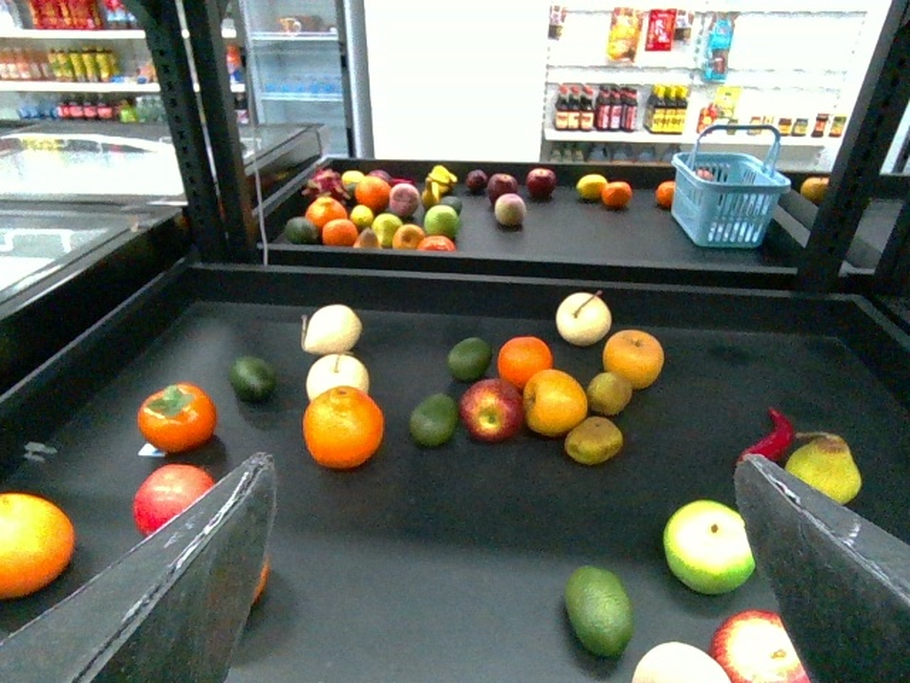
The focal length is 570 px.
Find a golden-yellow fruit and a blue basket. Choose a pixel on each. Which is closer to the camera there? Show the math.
Golden-yellow fruit: pixel (555, 401), depth ~ 71.4 cm
Blue basket: pixel (727, 197), depth ~ 122.9 cm
Compare the depths: 71.4 < 122.9
Closer: golden-yellow fruit
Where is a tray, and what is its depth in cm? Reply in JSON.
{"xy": [427, 555], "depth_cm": 58.3}
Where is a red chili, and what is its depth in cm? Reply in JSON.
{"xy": [771, 436], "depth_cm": 71.8}
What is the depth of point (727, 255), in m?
1.238
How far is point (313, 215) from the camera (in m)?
1.330
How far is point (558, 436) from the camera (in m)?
0.732
